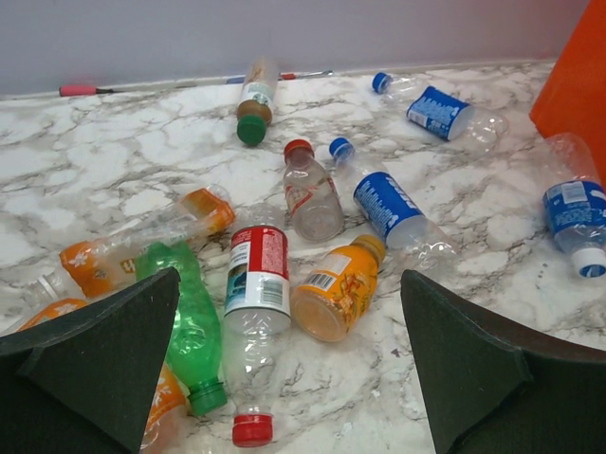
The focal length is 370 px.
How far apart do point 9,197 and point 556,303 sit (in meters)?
0.667

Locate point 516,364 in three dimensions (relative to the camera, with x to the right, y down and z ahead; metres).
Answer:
(0.040, 0.026, 0.068)

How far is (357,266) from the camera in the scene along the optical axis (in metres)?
0.357

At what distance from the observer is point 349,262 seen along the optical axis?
1.175ft

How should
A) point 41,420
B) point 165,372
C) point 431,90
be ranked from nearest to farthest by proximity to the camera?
point 41,420
point 165,372
point 431,90

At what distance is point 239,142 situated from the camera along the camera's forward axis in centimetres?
54.9

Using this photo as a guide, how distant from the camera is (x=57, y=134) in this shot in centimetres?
54.3

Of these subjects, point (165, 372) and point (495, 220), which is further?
point (495, 220)

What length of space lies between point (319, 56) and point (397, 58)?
153mm

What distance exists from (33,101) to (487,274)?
707mm

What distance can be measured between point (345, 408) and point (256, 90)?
16.98 inches

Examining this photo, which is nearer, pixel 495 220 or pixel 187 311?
pixel 187 311

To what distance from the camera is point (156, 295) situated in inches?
4.97

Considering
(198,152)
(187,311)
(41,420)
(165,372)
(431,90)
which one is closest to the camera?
(41,420)

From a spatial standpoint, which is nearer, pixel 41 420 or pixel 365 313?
pixel 41 420

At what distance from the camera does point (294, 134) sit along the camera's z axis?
565 mm

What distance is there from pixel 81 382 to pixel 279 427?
0.920 ft

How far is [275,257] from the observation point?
361 millimetres

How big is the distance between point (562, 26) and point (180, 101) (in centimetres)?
72.9

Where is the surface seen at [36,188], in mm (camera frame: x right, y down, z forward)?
(-344, -50, 478)

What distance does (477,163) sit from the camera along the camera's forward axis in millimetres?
545

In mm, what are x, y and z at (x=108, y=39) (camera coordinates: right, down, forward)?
(-303, -292, 579)

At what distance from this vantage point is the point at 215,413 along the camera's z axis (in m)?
0.328
